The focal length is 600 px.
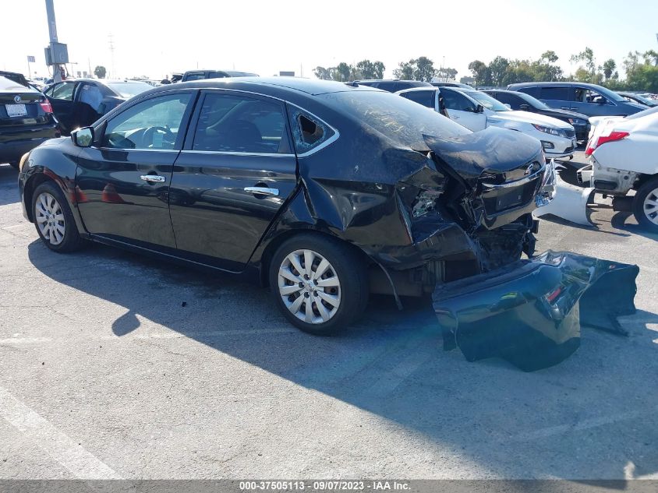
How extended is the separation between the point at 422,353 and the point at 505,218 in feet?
3.72

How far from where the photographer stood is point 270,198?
422 centimetres

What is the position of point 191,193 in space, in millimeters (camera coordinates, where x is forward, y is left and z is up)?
(4620, 1067, 411)

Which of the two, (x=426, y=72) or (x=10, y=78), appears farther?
(x=426, y=72)

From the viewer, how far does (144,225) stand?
5042 mm

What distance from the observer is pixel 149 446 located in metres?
3.02

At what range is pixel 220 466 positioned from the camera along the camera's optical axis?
2869 millimetres

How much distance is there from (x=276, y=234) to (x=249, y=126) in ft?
2.92

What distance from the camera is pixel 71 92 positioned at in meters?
13.4

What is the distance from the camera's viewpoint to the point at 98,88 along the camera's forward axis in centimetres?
1307

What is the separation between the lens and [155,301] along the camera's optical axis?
16.0ft

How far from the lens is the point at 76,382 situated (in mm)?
3620

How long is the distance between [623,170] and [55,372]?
642 centimetres

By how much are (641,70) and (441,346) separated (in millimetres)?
89464

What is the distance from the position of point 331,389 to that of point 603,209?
620 cm

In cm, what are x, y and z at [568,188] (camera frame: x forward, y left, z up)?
(759, -305, 74)

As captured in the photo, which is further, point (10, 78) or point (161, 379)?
point (10, 78)

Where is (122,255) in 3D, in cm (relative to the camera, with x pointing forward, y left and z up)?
(598, 207, -9)

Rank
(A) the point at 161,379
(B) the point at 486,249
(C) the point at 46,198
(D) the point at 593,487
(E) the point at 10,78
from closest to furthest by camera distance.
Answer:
(D) the point at 593,487 → (A) the point at 161,379 → (B) the point at 486,249 → (C) the point at 46,198 → (E) the point at 10,78

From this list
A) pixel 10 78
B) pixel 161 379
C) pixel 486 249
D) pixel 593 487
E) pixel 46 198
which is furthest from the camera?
pixel 10 78

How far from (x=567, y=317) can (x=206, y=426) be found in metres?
2.19

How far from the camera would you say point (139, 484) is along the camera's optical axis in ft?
9.03

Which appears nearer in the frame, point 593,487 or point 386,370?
point 593,487
